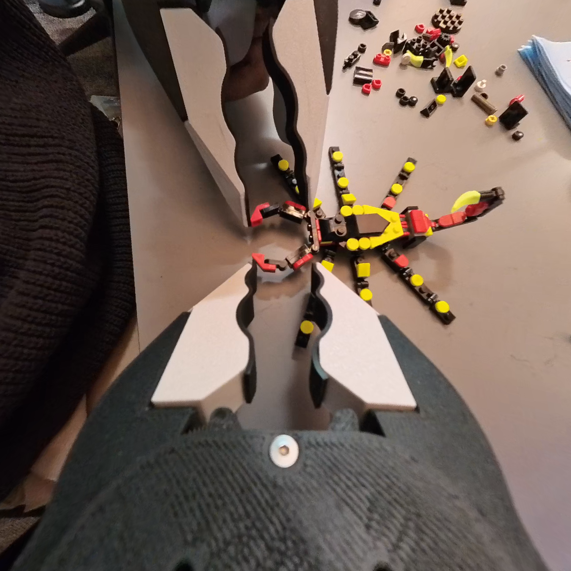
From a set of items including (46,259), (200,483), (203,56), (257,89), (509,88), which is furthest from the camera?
(509,88)

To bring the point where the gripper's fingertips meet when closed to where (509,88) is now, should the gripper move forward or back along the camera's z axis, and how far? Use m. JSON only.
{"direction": "forward", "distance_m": 0.079}

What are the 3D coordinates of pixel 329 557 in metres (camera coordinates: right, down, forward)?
(0.007, 0.043, 0.038)

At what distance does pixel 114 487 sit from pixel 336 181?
198mm

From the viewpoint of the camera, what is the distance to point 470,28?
250 millimetres

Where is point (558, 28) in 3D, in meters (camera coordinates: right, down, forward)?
(0.296, -0.279, 0.260)

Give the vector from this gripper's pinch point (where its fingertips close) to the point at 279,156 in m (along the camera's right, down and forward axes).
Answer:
(-0.005, -0.086, 0.033)

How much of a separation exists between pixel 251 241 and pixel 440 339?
0.15m

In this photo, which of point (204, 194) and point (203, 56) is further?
point (204, 194)

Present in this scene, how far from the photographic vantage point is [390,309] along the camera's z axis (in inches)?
6.61

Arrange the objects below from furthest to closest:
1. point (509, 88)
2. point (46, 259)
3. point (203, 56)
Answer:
point (509, 88)
point (46, 259)
point (203, 56)

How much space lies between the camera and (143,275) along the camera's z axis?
0.530 ft

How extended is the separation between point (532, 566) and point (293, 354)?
12.1 centimetres

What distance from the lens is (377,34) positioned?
0.781 ft

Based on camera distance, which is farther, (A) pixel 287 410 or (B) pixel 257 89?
(B) pixel 257 89

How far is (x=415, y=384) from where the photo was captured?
6.8 cm

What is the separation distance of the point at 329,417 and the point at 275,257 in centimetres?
10.9

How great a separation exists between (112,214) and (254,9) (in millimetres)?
156

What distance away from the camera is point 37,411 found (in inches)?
5.89

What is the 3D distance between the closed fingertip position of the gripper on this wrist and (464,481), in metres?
0.12

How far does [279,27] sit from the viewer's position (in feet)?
0.38

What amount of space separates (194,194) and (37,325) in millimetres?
122

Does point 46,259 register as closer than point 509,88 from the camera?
Yes

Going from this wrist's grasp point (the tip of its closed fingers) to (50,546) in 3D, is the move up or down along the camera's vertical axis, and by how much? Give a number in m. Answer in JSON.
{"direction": "down", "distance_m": 0.059}

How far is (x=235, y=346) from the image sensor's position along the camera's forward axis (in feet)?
0.26

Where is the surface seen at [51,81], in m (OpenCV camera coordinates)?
(-0.158, -0.137, 0.162)

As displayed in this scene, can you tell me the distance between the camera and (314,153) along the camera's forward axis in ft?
0.48
